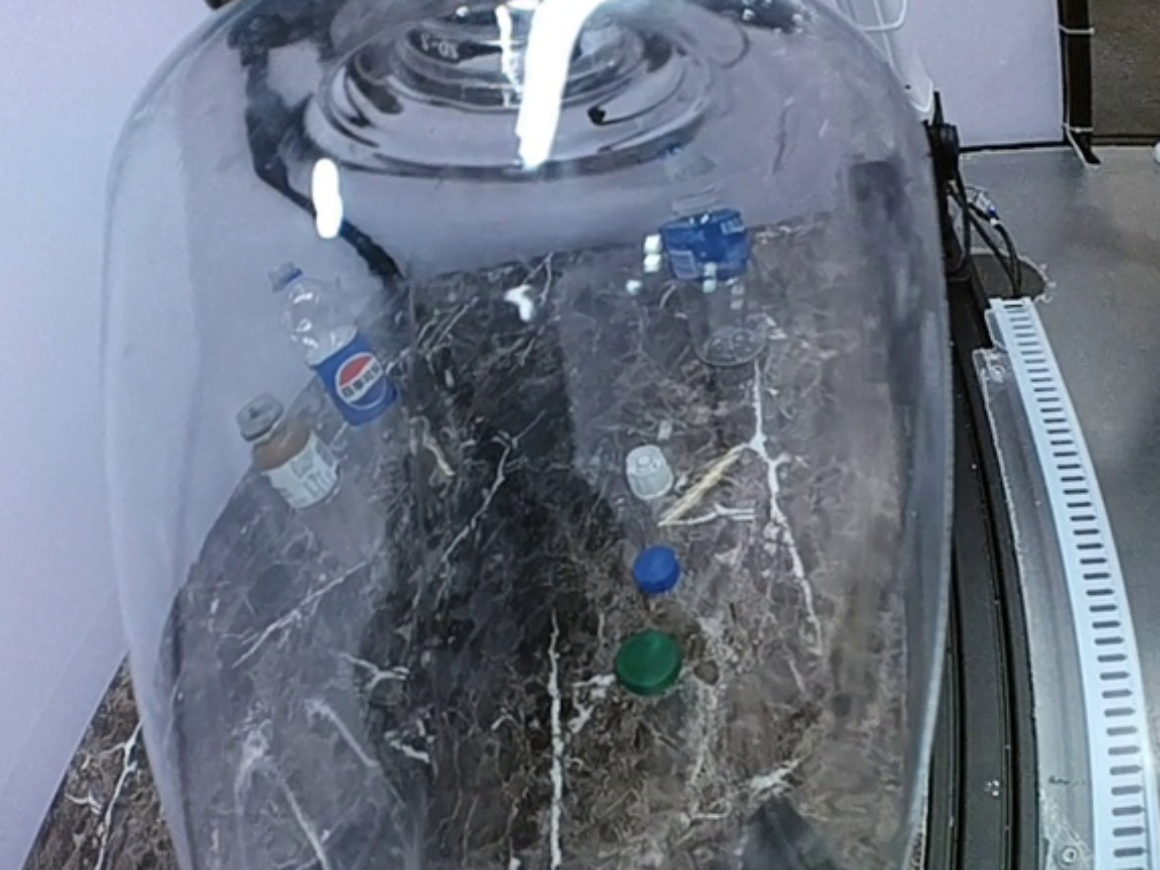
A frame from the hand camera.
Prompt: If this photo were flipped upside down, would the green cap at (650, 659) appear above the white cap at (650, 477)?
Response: yes

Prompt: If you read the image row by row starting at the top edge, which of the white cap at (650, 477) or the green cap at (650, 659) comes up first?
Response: the white cap

